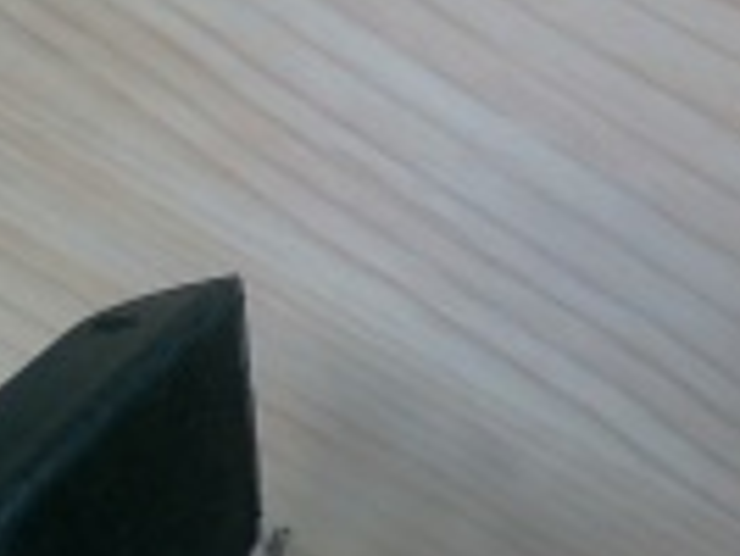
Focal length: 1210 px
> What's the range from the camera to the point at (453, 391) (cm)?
12.3
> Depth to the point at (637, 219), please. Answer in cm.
12.9
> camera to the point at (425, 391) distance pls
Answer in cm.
12.4
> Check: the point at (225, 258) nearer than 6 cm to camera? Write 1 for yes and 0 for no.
0
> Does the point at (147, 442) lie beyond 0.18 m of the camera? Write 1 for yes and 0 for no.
0
